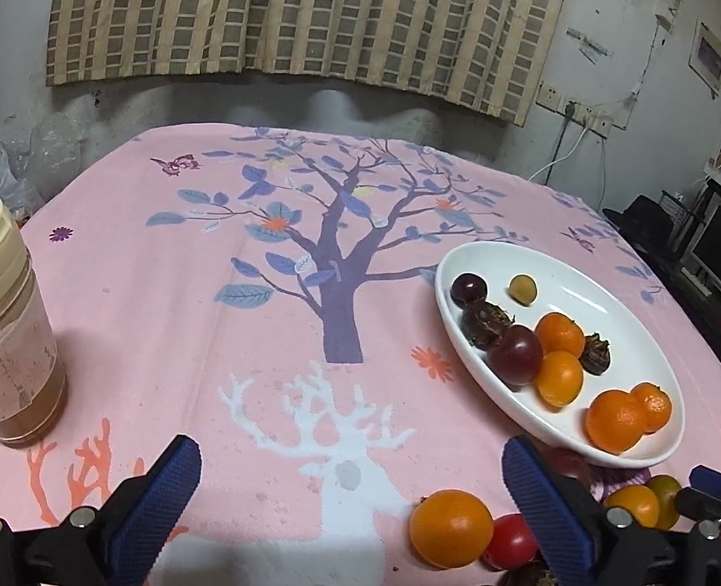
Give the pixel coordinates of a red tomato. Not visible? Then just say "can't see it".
<509, 542>

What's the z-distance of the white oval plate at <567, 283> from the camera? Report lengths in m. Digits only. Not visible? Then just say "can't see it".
0.36

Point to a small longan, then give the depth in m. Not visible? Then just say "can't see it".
<523, 289>, 0.32 meters

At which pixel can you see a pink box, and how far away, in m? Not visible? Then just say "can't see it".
can't see it

